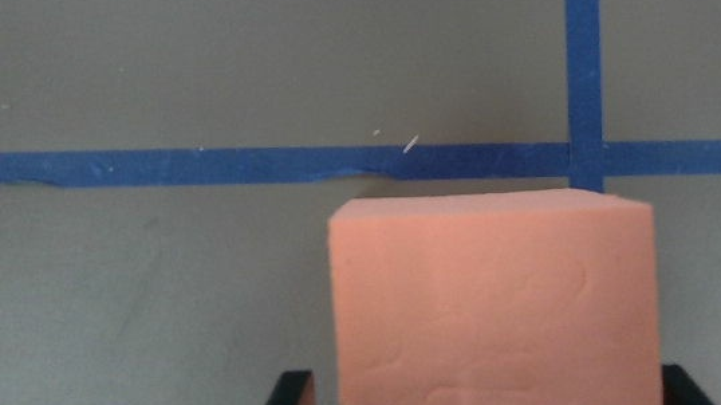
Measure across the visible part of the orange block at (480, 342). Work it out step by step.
Actual size ≈ 6.0 cm
Endpoints: (338, 350), (658, 334)
Size in pixels = √((658 − 338)² + (350 − 334)²) = 320 px
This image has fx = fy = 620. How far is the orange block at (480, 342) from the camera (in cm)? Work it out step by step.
Distance from the camera = focal length × actual size ÷ size in pixels = 620 × 6.0 ÷ 320 = 11.6 cm
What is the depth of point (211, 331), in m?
0.170
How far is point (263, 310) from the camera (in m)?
0.171
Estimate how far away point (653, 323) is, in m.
0.117
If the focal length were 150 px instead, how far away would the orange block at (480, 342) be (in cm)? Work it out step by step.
Distance from the camera = focal length × actual size ÷ size in pixels = 150 × 6.0 ÷ 320 = 2.8 cm
